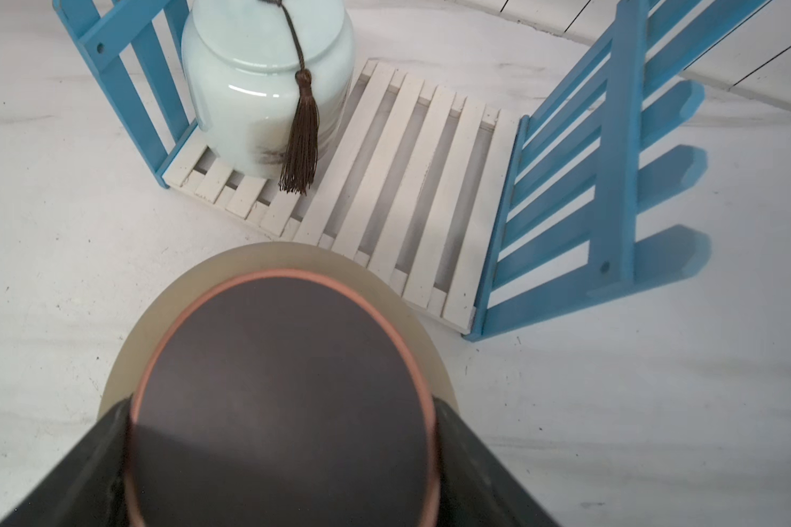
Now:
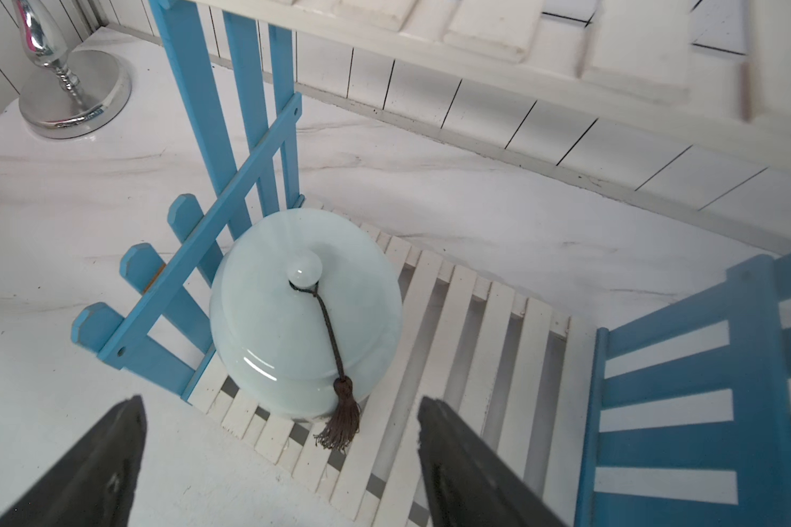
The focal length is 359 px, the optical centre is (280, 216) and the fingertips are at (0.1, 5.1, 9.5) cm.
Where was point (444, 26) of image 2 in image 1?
out of view
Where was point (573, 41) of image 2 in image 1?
out of view
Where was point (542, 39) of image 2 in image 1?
out of view
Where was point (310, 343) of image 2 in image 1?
[275, 39]
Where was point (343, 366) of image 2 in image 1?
[304, 59]
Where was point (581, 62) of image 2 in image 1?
out of view
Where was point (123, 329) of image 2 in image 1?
[100, 25]
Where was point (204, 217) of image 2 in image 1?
out of view
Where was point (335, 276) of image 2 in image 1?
out of view
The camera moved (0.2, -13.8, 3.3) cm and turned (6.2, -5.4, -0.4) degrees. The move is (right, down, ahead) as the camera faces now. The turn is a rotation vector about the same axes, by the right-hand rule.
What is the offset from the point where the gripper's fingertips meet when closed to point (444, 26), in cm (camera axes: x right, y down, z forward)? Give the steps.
Match in image 1: out of view, so can't triangulate
Estimated depth ≈ 9.8 cm
Right of the camera ≈ 4.5 cm
Down from the camera ≈ -4.8 cm
From the fingertips = (right, down, depth) − fingertips = (4.5, -4.8, 9.8) − (0.1, 5.1, 9.5) = (4.4, -9.9, 0.3) cm
Between the fingers? no
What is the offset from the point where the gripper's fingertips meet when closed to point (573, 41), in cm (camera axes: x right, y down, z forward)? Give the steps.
Match in image 1: out of view, so can't triangulate
Estimated depth ≈ 9.0 cm
Right of the camera ≈ 7.4 cm
Down from the camera ≈ -4.1 cm
From the fingertips = (right, down, depth) − fingertips = (7.4, -4.1, 9.0) − (0.1, 5.1, 9.5) = (7.3, -9.2, -0.5) cm
Between the fingers? no
